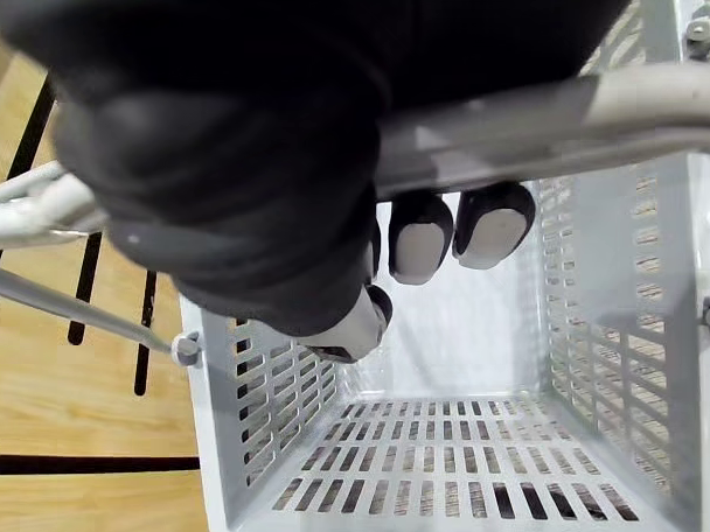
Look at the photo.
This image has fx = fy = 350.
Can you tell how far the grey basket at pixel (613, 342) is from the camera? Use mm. Roughly 217 millimeters.
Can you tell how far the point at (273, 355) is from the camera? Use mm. Roughly 259 millimeters.
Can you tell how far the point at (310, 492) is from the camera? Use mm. Roughly 232 millimeters.
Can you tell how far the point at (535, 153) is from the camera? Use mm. Roughly 63 millimeters.
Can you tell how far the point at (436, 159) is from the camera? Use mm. Roughly 66 millimeters.
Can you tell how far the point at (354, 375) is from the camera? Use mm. Roughly 372 millimeters.
